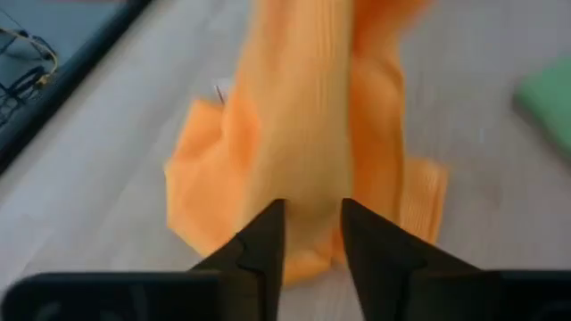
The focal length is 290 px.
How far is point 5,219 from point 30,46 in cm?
283.0

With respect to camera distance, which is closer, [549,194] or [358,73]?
[358,73]

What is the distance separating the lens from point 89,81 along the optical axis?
358 millimetres

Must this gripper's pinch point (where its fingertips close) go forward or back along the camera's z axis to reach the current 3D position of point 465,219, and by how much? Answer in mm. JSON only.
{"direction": "forward", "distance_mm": 73}

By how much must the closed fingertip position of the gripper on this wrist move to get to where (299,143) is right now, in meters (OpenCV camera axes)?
(-0.006, -0.027, 0.000)

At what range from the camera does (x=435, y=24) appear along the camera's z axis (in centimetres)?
27.5

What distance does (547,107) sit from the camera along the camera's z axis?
20.1cm

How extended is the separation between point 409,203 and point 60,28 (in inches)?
123.68

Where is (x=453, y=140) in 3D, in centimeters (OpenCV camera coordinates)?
(12.2, -1.7, 21.1)

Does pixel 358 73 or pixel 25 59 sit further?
pixel 25 59

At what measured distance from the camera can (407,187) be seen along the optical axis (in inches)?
7.43

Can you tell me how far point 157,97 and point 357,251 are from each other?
0.295 meters

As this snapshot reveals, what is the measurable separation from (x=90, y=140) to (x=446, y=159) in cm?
33.7

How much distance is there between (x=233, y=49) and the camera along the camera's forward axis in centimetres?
32.5

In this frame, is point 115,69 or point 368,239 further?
point 115,69

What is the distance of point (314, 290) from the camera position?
0.595ft

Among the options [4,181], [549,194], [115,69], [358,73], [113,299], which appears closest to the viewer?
[113,299]

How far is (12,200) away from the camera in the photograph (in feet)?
0.926

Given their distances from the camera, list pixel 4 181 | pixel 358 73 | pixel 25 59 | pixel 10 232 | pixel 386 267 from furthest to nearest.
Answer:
pixel 25 59
pixel 4 181
pixel 10 232
pixel 358 73
pixel 386 267

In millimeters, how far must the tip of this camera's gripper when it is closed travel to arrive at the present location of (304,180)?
13

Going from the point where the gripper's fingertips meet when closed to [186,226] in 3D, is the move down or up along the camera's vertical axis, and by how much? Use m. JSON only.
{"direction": "down", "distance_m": 0.028}

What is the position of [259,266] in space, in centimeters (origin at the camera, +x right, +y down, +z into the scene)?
(-0.6, 2.2, 6.0)

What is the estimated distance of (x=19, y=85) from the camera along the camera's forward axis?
2.024 m

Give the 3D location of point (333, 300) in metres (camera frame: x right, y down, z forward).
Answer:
(0.028, 0.085, 0.176)

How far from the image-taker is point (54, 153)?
303 mm

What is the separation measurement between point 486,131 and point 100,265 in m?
0.311

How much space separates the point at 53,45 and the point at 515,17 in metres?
2.955
